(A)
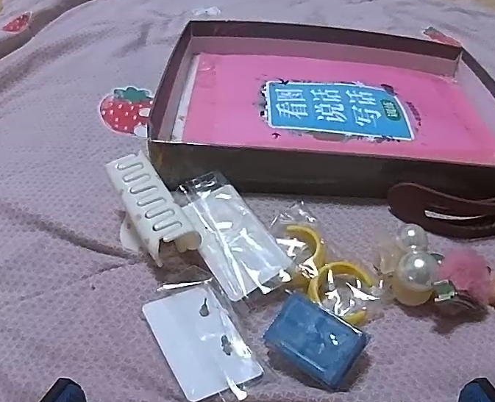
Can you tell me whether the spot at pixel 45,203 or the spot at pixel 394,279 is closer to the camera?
spot at pixel 394,279

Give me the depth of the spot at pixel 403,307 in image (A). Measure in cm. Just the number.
24.0

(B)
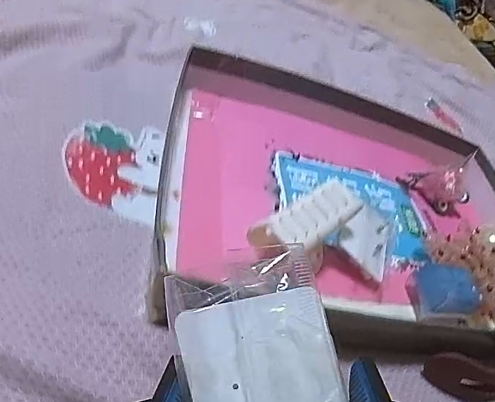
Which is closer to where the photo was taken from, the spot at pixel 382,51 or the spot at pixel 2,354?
spot at pixel 2,354

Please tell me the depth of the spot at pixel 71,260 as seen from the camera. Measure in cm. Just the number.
21.3

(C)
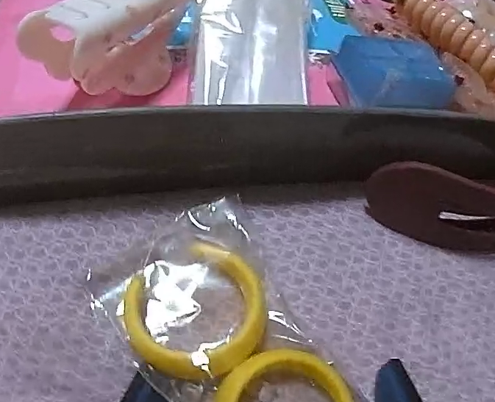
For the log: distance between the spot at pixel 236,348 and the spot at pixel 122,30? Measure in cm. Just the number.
10.2

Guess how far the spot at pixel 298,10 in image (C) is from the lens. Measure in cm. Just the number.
16.0

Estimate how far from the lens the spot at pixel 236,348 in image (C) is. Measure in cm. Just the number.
10.4

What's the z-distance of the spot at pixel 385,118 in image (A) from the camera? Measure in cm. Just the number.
37.7

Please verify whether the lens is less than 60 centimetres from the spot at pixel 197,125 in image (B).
Yes.

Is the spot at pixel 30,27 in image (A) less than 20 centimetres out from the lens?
No.

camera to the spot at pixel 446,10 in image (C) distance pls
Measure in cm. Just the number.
17.6

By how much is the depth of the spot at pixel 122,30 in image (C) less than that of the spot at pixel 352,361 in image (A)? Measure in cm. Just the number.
6.4

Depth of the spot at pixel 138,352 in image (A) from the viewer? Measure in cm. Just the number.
21.4

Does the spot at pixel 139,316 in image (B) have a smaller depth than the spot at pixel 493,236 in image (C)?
No.

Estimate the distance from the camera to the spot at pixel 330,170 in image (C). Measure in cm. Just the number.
14.4

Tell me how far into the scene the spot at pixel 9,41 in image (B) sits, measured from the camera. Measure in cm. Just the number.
30.8

